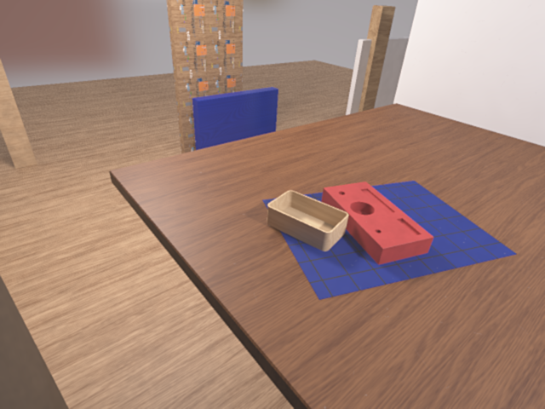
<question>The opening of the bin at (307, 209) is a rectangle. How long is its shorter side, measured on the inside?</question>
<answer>around 63 mm</answer>
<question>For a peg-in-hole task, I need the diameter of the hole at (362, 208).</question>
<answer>around 40 mm</answer>
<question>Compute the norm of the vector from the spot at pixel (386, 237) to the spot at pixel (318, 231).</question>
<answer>around 97 mm</answer>
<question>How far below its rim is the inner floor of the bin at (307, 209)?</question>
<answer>around 32 mm</answer>
